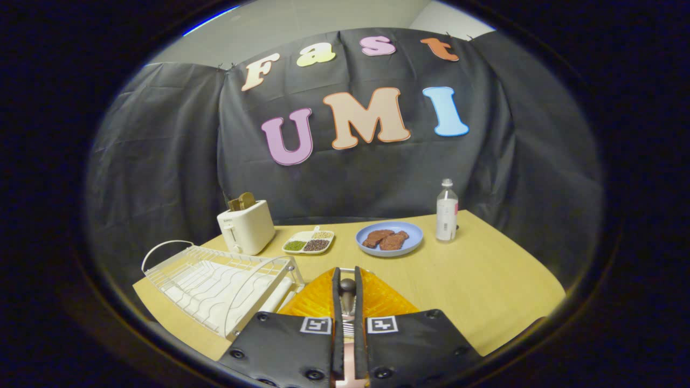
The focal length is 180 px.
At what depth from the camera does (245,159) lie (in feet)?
2.825

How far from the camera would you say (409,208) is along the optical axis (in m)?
0.775

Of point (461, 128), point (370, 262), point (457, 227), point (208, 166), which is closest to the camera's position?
point (370, 262)

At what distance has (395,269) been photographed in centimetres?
38.3

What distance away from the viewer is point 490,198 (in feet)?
2.172

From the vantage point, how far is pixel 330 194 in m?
0.833

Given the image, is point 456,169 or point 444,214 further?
point 456,169

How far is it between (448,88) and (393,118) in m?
0.381

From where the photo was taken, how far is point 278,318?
6.2 cm

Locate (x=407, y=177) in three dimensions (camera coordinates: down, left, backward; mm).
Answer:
(-122, -264, -744)

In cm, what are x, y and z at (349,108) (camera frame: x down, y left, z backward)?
(-49.1, -0.7, -70.8)

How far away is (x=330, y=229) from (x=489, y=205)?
0.776 meters

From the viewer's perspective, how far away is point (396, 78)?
625mm

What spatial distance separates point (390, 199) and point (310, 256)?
46.3cm

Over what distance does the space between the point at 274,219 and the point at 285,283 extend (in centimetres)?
67.4

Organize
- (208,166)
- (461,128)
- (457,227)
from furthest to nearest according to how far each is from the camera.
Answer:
1. (208,166)
2. (461,128)
3. (457,227)

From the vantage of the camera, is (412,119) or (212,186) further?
(212,186)

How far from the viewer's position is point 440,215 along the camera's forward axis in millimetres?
446

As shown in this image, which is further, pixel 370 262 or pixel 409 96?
pixel 409 96

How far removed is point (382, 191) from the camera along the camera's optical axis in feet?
2.575

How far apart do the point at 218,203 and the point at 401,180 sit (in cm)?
108.2

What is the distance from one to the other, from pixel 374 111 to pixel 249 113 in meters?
0.712

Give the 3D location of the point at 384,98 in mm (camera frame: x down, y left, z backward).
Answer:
(-539, -169, -667)
